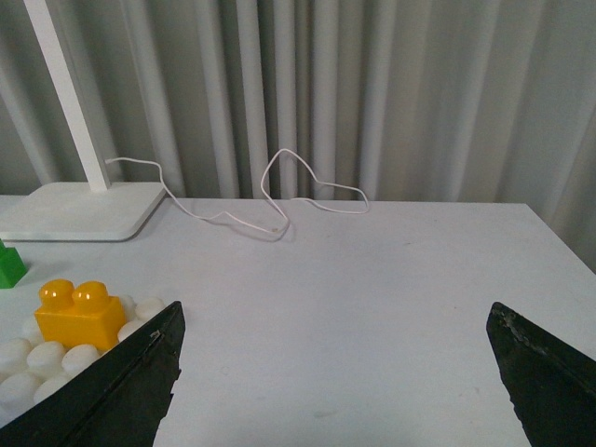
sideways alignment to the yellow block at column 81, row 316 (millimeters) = 185 left
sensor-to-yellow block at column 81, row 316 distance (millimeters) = 299
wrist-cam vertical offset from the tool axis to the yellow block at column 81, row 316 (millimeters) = 142 down
